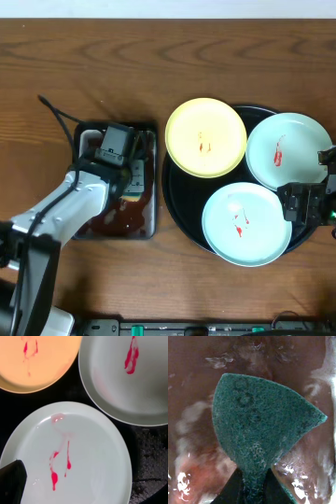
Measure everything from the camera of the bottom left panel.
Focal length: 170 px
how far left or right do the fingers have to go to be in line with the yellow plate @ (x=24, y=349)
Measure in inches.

4.9 in left

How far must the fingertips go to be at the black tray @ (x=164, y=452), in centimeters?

13.7 cm

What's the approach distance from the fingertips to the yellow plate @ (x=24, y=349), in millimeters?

204 mm

